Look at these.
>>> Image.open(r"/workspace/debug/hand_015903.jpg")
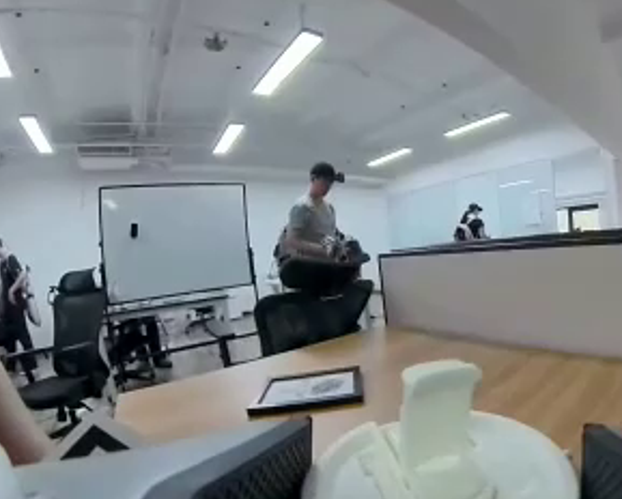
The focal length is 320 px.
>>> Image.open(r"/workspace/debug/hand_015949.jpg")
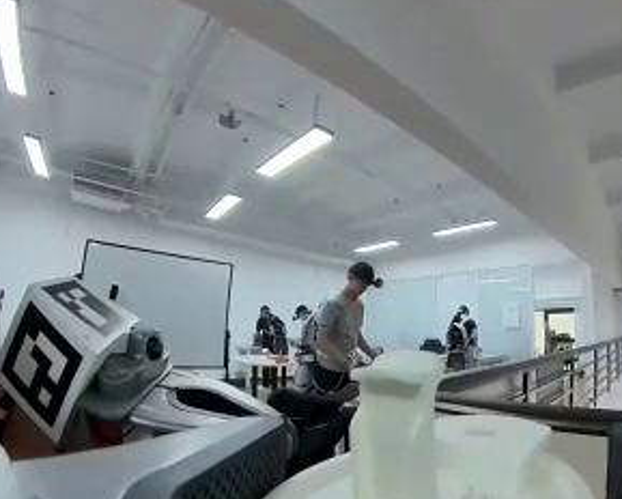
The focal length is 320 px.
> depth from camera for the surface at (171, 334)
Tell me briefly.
Around 278 centimetres.
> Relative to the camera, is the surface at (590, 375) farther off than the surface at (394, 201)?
No.
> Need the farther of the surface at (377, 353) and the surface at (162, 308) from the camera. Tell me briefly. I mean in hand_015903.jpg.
Looks like the surface at (162, 308).
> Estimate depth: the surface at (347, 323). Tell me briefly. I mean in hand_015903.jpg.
138 centimetres from the camera.
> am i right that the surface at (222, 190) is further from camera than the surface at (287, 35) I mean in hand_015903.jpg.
No.
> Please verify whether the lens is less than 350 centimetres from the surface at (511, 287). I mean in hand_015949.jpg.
No.
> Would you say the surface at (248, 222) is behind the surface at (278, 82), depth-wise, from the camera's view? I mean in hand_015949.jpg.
Yes.
